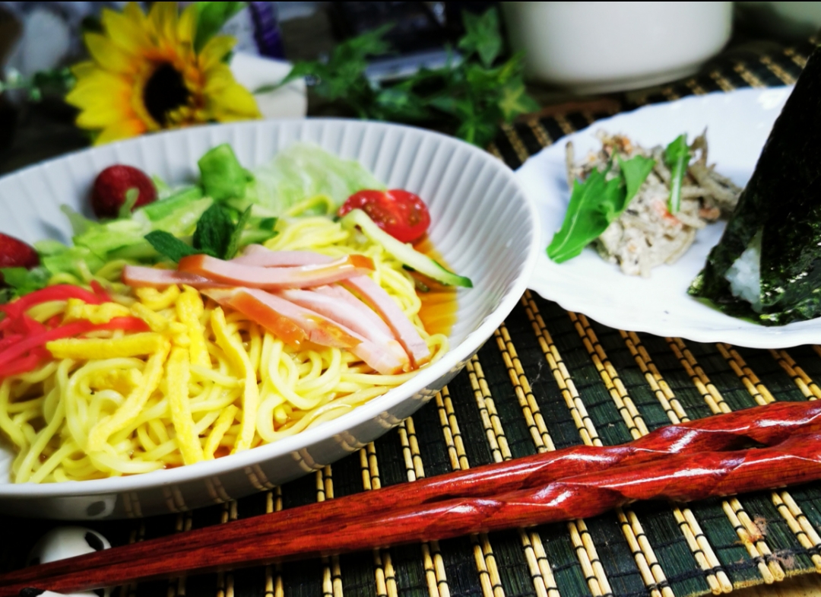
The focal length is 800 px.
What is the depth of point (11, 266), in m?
0.287
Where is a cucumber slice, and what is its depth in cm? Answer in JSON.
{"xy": [403, 250], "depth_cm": 27.7}
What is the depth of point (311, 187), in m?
0.328
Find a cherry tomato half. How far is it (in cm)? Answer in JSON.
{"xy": [391, 212], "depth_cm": 29.8}
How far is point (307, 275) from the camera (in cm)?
24.5
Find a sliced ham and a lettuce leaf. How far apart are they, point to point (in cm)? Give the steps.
Sliced ham: at (304, 326), depth ~ 23.6 cm
Lettuce leaf: at (305, 179), depth ~ 32.9 cm
Offset in the image plane ~ 5.8 cm
Depth offset = 32.9 - 23.6 = 9.3 cm
Distance = sqrt(offset in the image plane**2 + depth offset**2) = sqrt(5.8**2 + 9.3**2) = 11.0 cm
